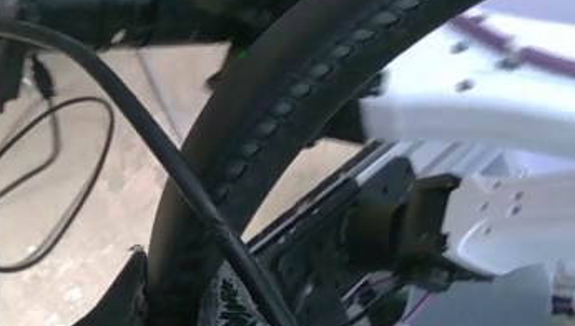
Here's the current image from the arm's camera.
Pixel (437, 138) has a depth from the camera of 0.344 m.
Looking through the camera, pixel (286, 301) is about 0.611 m away.
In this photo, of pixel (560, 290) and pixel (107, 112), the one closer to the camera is pixel (107, 112).
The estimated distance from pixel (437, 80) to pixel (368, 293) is 0.387 m.
